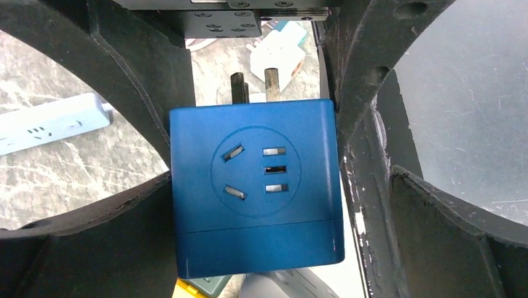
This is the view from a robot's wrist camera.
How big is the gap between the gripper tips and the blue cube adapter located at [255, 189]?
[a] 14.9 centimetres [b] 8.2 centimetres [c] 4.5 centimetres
c
